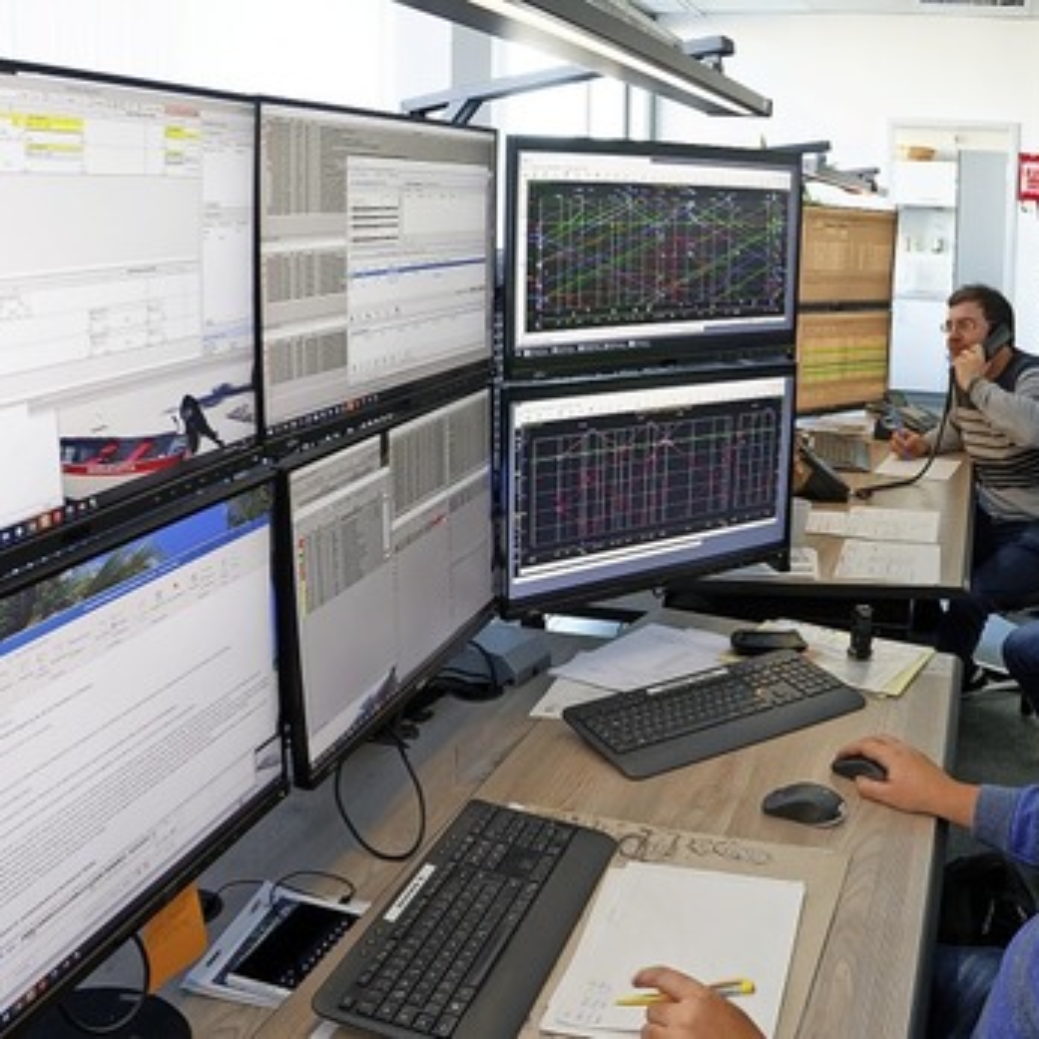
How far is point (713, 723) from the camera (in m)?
1.784
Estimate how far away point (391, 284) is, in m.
1.465
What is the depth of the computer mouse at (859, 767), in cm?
163.9
